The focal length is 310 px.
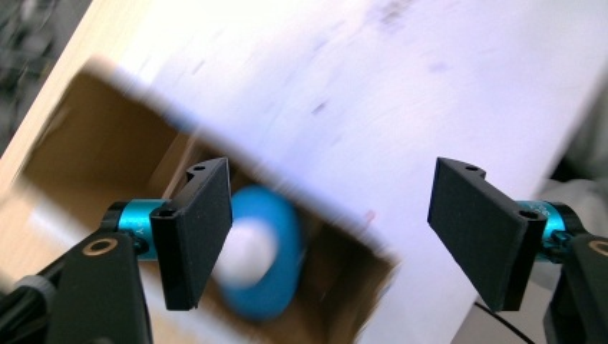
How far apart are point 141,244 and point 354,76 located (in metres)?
0.327

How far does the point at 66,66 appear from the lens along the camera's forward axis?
40.6cm

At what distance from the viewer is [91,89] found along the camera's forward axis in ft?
0.767

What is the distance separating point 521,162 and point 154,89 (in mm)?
435

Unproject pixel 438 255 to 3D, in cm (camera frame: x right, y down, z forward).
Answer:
(14.9, 9.3, 34.5)

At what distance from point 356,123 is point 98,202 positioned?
0.265 m

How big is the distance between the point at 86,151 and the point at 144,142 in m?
0.065

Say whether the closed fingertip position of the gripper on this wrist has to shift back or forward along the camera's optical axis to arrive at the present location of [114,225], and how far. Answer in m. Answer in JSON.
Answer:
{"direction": "back", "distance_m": 0.034}

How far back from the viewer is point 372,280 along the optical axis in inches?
9.84

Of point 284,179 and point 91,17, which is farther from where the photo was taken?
point 91,17

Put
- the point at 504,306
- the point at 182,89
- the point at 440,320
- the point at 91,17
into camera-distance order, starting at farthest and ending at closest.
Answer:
1. the point at 91,17
2. the point at 182,89
3. the point at 440,320
4. the point at 504,306

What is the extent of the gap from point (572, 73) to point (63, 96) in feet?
1.612

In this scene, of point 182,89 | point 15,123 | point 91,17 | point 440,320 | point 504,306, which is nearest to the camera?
point 504,306

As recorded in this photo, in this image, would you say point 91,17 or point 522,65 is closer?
point 522,65

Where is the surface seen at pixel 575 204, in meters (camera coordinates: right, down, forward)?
(0.413, 0.049, 0.470)

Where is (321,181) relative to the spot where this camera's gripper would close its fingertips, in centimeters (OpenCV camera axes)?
(1.0, 0.9, 24.6)

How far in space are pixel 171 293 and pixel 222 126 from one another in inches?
12.23

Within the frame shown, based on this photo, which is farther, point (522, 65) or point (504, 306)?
point (522, 65)

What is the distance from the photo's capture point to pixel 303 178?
0.360 metres

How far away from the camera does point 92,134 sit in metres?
0.262

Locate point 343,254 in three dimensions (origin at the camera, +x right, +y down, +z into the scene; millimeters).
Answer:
(44, 93, 350)

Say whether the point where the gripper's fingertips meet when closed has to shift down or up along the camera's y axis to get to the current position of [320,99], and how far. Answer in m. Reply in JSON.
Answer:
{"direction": "up", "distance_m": 0.086}

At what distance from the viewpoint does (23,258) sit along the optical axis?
0.393 meters

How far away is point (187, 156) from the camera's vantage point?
37.0 centimetres

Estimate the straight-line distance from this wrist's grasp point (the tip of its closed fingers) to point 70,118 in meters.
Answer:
0.230

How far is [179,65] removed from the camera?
37.6 cm

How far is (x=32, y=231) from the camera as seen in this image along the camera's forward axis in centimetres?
39.4
